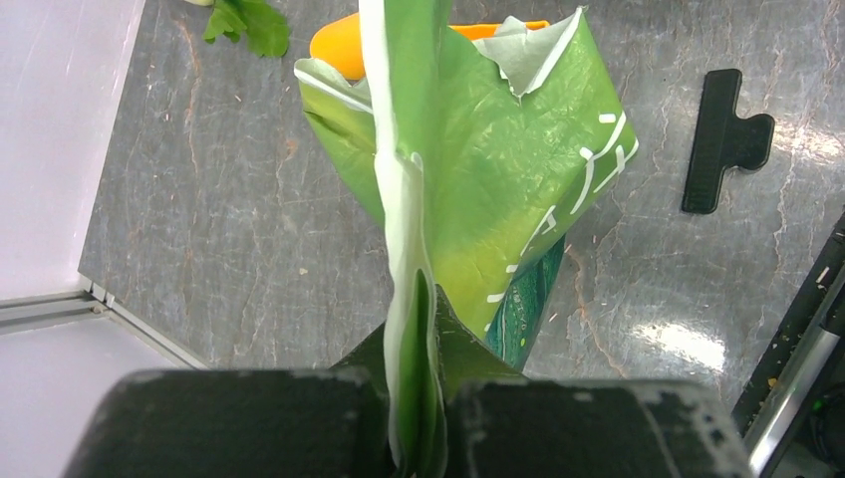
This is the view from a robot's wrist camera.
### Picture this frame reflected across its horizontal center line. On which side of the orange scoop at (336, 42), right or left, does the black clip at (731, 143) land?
Right.

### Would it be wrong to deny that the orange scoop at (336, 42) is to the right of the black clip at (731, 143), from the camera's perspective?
No.

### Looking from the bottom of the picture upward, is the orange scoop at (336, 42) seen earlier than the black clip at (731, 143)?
No.

